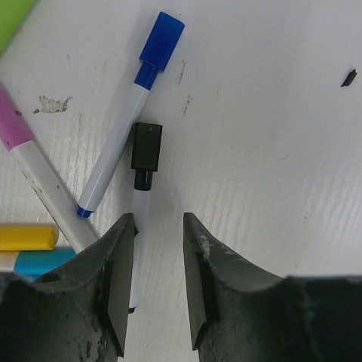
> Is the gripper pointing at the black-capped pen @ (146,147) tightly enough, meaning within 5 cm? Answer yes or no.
yes
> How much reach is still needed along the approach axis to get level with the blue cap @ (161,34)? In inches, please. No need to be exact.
About 2 in along the axis.
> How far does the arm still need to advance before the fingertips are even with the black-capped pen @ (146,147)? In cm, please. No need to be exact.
Around 2 cm forward.
